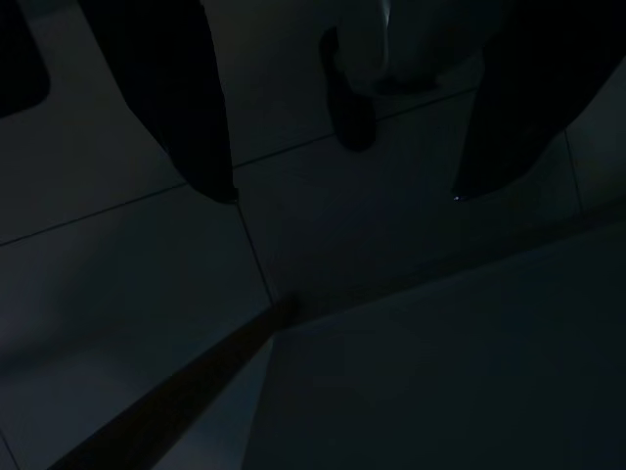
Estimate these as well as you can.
Query: 400mm: is the point at (286, 303) farther than that from the camera?
Result: Yes
Query: What's the depth of the point at (42, 37) in this frame in mm? Use a full sentence.
Result: Along the camera's viewing axis, the point at (42, 37) is 662mm out.
Query: Please tell me the depth of the point at (572, 190) as seen from the camera. In mm, please. Use a full sentence.
Result: In camera coordinates, the point at (572, 190) has a depth of 711mm.
Query: Depth reading at the point at (318, 49) in mm? Use a full sentence.
Result: Measured from the camera, the point at (318, 49) is 643mm away.
Query: Find the depth of the point at (382, 137). In mm, please. Use a full sentence.
Result: In this image, the depth of the point at (382, 137) is roughly 672mm.
